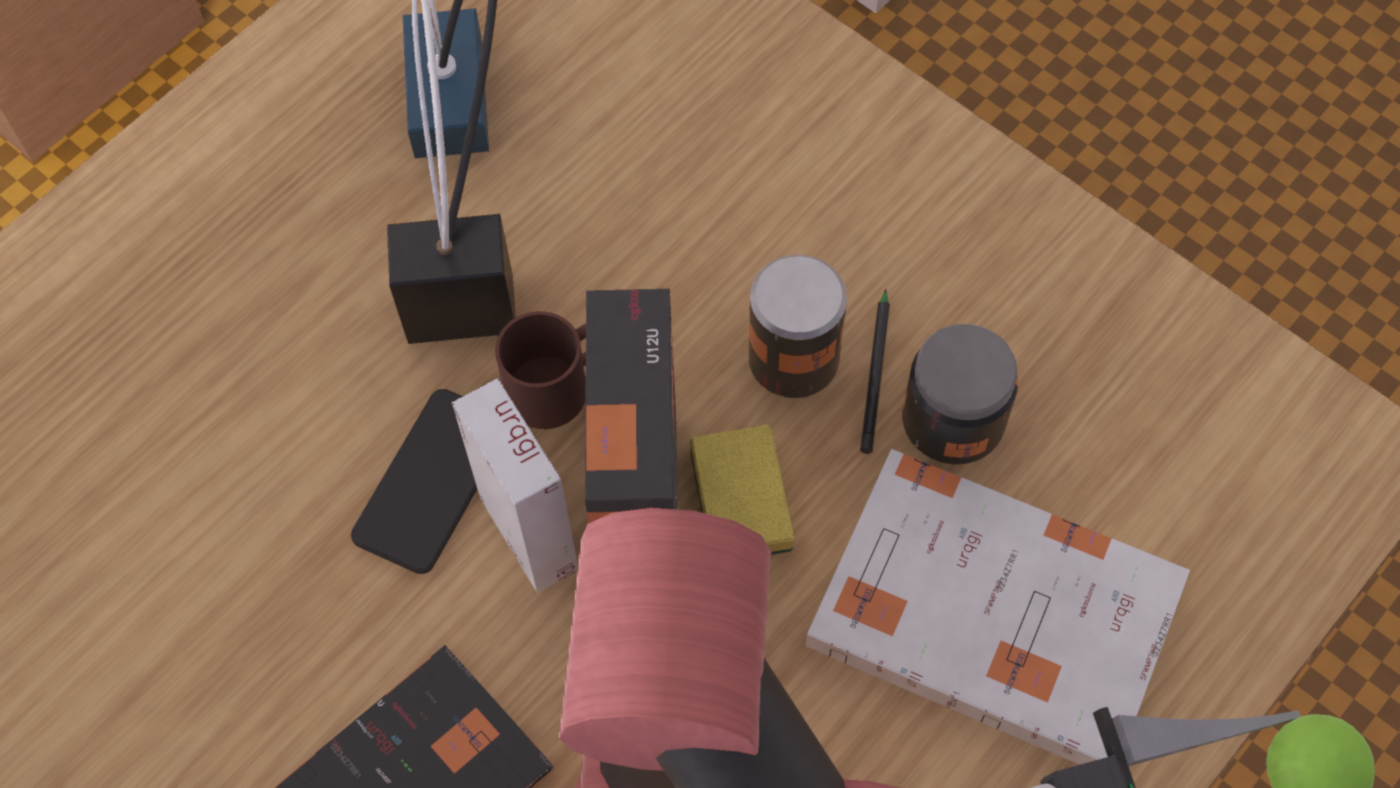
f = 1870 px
Q: The book located at 997,608 — depth?
A: Approx. 140 centimetres
Q: The phone located at 420,491 — depth?
A: Approx. 147 centimetres
Q: The box located at 517,484 — depth?
A: Approx. 128 centimetres
Q: The pen located at 875,375 — depth?
A: Approx. 150 centimetres
